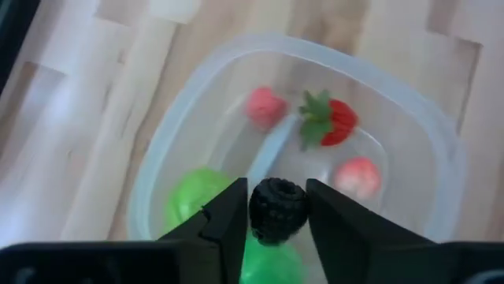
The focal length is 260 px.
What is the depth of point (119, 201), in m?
0.196
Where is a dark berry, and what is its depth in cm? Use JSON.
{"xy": [279, 200], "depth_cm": 8.9}
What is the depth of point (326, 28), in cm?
19.8
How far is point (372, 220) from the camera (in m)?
0.068
